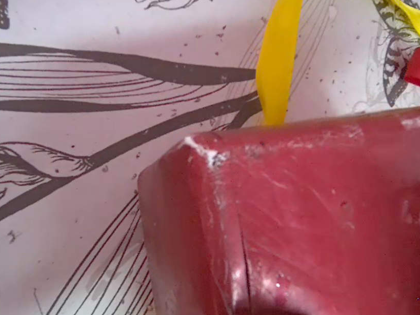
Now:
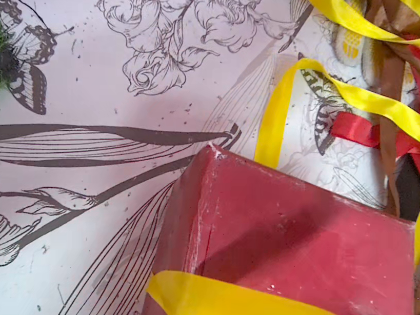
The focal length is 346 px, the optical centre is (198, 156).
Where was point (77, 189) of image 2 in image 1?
[61, 145]
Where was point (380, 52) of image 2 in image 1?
out of view
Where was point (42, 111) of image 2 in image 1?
[4, 23]
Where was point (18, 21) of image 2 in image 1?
out of view
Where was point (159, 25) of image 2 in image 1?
out of view
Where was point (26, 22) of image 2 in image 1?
out of view
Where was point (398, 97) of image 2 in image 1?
out of view
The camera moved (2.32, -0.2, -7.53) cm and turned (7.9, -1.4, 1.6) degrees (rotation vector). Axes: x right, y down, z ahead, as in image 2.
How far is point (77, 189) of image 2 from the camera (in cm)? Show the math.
Same point in image 1: (61, 145)
Lens distortion: small
With the camera's turn undone = (61, 145) rotated by (-7.9, 1.4, -1.6) degrees = (70, 196)
Shift in x = 70 − 77 = -7 px, too small to triangulate
Depth ≈ 22.4 cm
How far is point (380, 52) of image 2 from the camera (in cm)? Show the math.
Same point in image 1: out of view, so can't triangulate
Depth ≈ 34.4 cm
